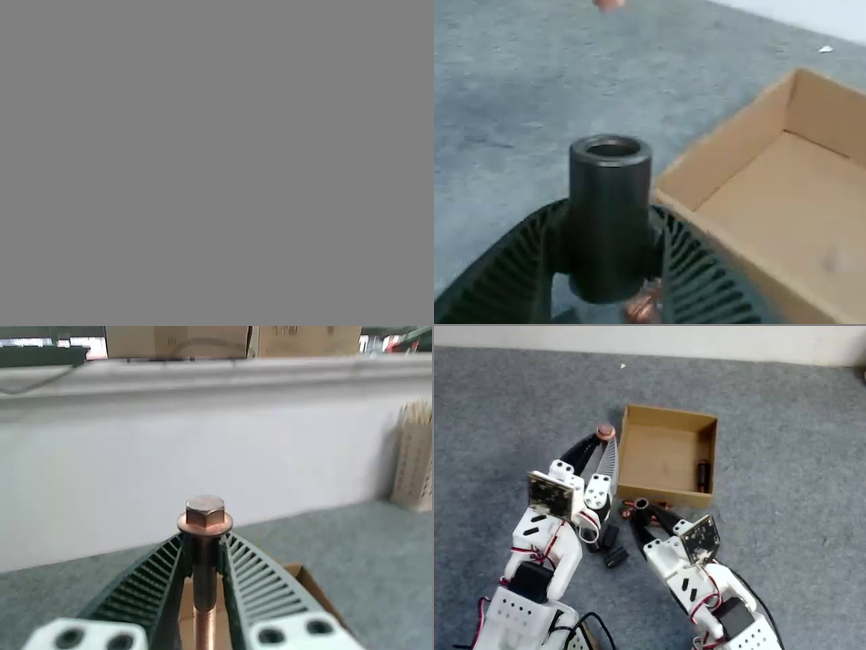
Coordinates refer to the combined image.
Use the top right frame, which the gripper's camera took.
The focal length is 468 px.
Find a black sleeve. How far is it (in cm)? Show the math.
Location: (609, 199)
Edge pixels: (608, 134), (608, 302)
Span in the image = 302 - 134 = 168 px
Actual span ~ 4.2 cm
Depth = focal length * actual span / span in the image = 468 * 4.2 / 168 = 11.7 cm
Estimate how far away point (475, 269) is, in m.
0.093
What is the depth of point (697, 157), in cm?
25.7
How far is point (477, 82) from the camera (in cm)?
39.9
